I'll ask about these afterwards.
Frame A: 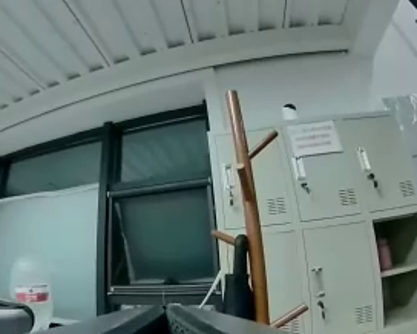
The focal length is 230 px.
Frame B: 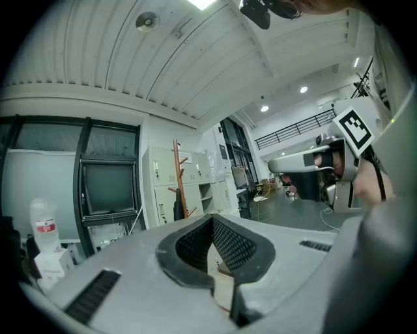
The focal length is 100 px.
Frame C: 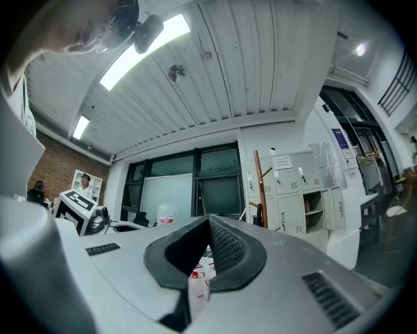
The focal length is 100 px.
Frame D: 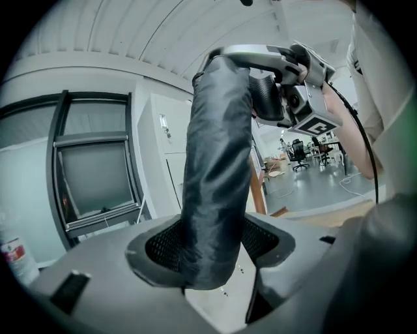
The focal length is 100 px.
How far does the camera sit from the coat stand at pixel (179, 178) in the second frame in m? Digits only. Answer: 0.69
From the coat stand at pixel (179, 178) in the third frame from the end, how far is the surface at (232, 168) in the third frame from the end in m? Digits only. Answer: 2.59
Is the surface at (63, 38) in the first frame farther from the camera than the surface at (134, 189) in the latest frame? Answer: yes
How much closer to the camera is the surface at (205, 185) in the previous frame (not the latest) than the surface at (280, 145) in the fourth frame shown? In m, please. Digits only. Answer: 3.34
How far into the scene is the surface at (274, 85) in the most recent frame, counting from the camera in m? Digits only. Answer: 0.11
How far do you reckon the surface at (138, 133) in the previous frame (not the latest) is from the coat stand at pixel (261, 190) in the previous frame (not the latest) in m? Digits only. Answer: 2.82
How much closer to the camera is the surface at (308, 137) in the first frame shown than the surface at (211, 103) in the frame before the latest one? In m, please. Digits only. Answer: 0.56
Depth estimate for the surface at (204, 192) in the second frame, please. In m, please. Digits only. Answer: 1.63
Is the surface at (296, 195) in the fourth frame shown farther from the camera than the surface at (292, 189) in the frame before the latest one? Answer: yes
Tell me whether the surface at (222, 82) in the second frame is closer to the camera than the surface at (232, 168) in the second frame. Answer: yes
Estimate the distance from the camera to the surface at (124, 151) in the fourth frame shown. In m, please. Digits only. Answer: 0.93
